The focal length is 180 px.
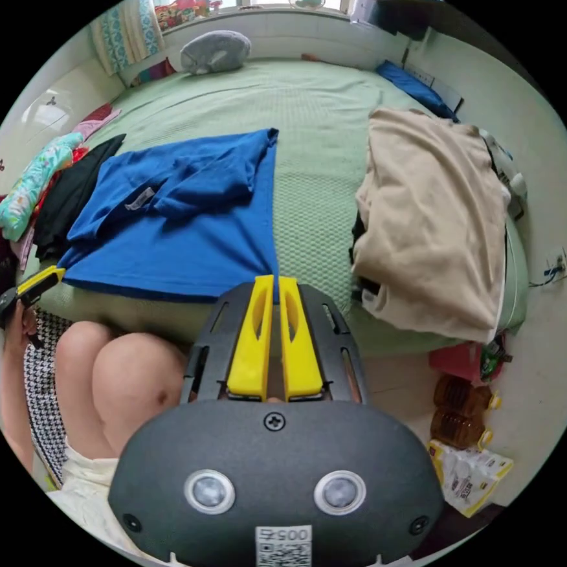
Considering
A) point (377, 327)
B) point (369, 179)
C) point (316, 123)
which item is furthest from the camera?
point (316, 123)

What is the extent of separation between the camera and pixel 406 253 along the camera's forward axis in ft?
0.361

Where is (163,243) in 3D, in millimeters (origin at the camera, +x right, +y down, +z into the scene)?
(-162, -55, 209)

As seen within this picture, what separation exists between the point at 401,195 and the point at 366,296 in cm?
11.3

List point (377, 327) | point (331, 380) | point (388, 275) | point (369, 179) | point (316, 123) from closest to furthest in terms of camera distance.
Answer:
1. point (331, 380)
2. point (388, 275)
3. point (369, 179)
4. point (377, 327)
5. point (316, 123)

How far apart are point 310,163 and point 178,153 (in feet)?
0.841

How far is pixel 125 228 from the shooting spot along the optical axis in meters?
0.221

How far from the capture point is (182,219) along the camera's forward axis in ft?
0.716

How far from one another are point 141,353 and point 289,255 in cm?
22.5

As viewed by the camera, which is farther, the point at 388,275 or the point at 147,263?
the point at 147,263

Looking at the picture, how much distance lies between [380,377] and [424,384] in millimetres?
275

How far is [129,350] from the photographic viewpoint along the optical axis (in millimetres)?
168

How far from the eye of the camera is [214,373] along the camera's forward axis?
62 mm

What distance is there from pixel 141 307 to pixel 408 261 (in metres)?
0.319

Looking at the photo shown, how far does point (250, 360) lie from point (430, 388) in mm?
993

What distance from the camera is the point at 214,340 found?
74mm

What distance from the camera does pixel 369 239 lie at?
4.58 inches

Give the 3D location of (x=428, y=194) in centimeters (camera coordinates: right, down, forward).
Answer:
(13.0, -7.9, 11.8)

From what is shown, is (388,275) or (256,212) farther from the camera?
(256,212)

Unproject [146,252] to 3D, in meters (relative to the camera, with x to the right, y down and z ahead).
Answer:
(-0.190, -0.044, 0.205)

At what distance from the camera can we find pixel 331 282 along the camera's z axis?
20.8 cm

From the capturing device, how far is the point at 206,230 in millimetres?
209

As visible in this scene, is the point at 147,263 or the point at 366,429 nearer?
the point at 366,429
